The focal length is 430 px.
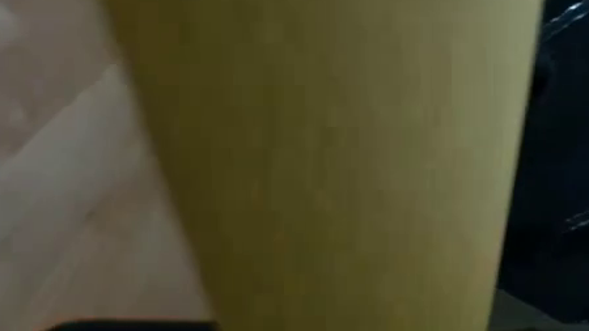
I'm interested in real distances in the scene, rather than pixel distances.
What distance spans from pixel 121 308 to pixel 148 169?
0.095 meters

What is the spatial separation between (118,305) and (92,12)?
221mm

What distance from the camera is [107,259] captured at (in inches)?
8.94

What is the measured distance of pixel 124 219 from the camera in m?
0.248

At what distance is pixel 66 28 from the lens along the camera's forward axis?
29.4 cm

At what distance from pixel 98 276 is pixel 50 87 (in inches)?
4.61

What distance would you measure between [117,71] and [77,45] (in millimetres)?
29

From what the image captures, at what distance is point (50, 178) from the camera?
0.226 meters

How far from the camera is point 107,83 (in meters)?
0.297

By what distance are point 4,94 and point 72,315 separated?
121 mm

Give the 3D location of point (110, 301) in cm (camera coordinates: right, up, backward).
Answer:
(-9.0, -6.7, -21.6)

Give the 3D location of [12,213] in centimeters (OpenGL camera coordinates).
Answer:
(-12.7, -2.2, -20.2)

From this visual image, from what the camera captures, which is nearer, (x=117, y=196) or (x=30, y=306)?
(x=30, y=306)

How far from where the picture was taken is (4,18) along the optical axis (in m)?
0.257

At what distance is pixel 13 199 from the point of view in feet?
0.676

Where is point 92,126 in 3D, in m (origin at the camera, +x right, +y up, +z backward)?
(-0.122, 0.024, -0.267)

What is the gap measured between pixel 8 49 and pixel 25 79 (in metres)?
0.020

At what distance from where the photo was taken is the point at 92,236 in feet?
0.746

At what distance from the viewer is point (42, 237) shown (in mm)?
207
